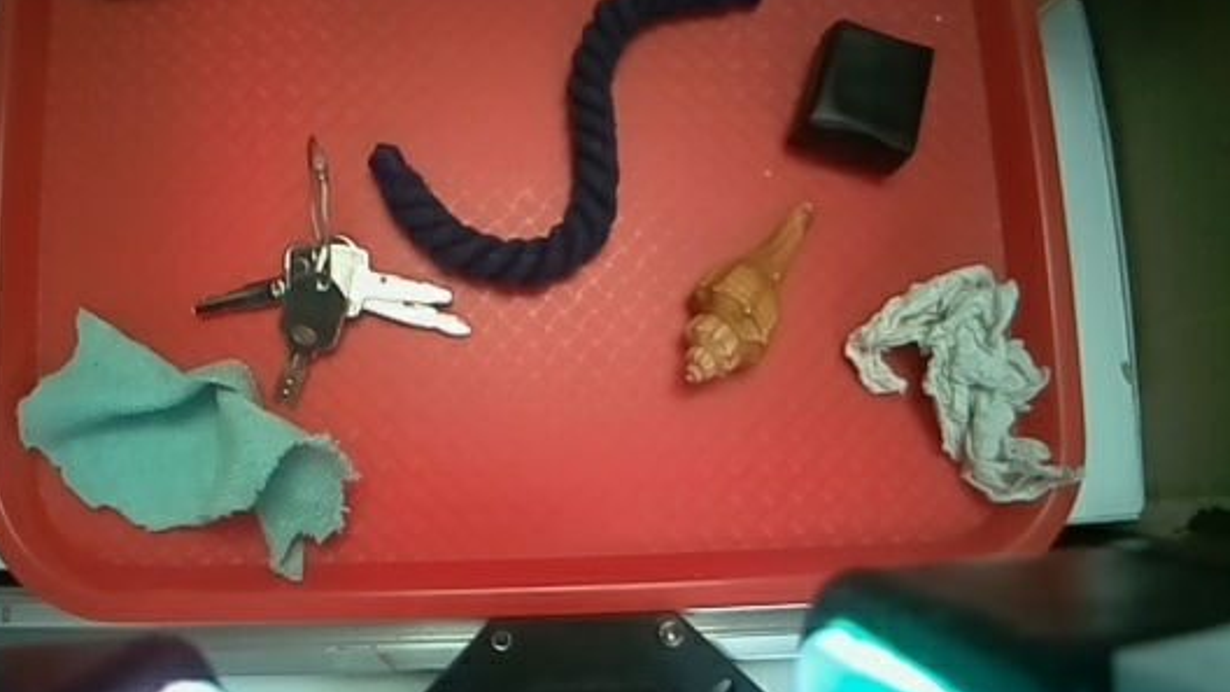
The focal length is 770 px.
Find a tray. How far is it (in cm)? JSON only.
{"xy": [520, 476], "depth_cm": 28.1}
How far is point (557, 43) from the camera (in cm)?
29.1
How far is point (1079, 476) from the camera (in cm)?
27.3
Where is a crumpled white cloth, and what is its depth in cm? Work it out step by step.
Location: (960, 376)
Edge pixels: (917, 282), (996, 501)
Apparent span = sqrt((996 - 917)^2 + (501 - 282)^2) = 233 px
True span ≈ 8.7 cm
Distance from the camera = focal length * true span / apparent span = 770 * 8.7 / 233 = 28.8 cm
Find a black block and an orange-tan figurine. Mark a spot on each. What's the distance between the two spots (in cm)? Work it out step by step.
Black block: at (865, 92), depth ≈ 27.1 cm
Orange-tan figurine: at (744, 299), depth ≈ 27.1 cm
Gap in the image plane ≈ 8.8 cm
Depth gap = 27.1 - 27.1 = 0.0 cm
Straight-line distance = sqrt(gap in the image plane^2 + depth gap^2) = sqrt(8.8^2 + 0.0^2) = 8.8 cm
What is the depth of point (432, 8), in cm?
29.1
